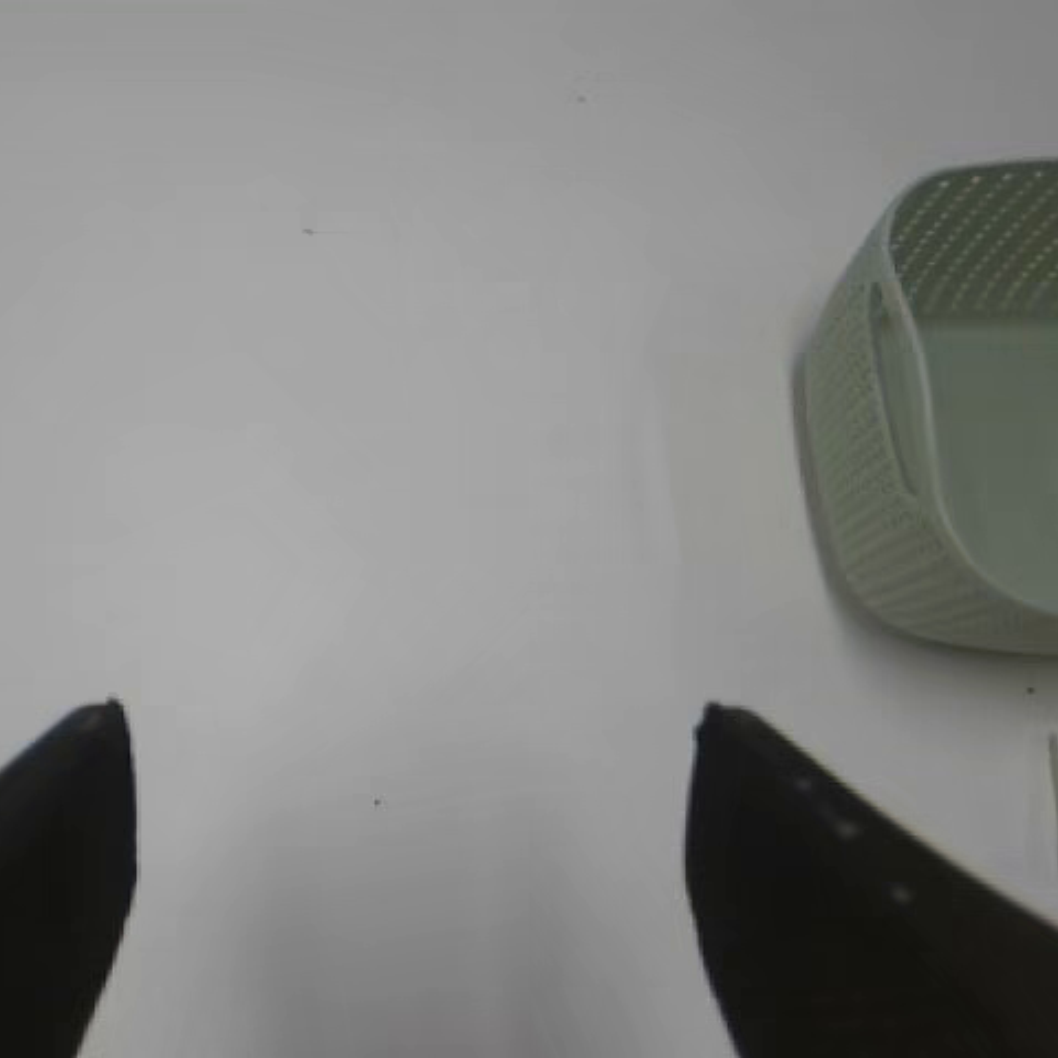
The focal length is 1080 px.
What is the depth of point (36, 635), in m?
0.365
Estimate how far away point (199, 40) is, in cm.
46.0
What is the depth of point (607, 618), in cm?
38.0
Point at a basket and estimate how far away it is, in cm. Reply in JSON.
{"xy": [948, 358], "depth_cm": 44.7}
